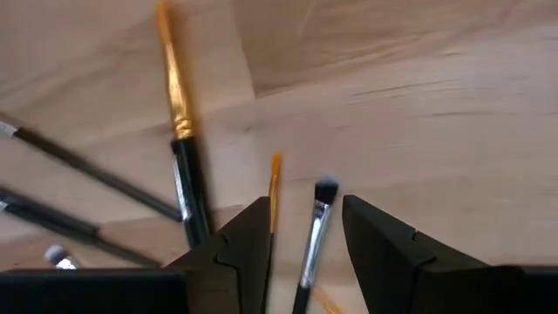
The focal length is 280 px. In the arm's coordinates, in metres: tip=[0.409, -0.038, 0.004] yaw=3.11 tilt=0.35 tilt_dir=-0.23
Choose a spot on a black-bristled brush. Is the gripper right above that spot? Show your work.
Black-bristled brush: at (316, 228)
Spot straight below the gripper: (317, 195)
Gap right in the image ≈ 0.001 m
Gap up in the image ≈ -0.016 m
Image right, in the arm's axes = (cos(yaw), sin(yaw)) = (cos(3.11), sin(3.11)) = (-1.000, 0.032)
Image up, in the arm's axes = (-sin(yaw), cos(yaw)) = (-0.032, -1.000)
Move = gap right · image right + gap up · image up = 0.001 · (-1.000, 0.032) + (-0.016) · (-0.032, -1.000) = (0.000, 0.016) m
New position = tip + move = (0.409, -0.038) + (0.000, 0.016) = (0.409, -0.022) m
Distance to move = √(0.000² + 0.016²) = 0.016 m
Lined up (within 0.02 m)? 0.016 < 0.02, so yes
